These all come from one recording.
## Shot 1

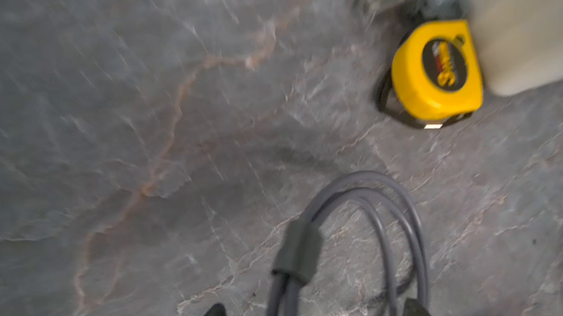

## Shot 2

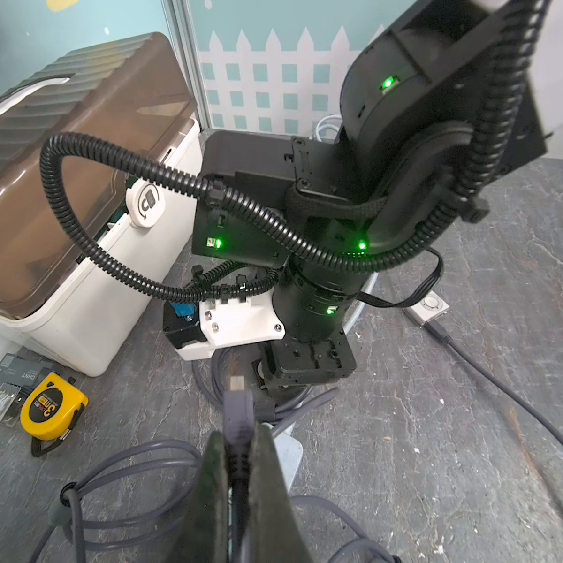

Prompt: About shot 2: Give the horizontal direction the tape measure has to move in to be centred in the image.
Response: right

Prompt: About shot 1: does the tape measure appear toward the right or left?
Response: right

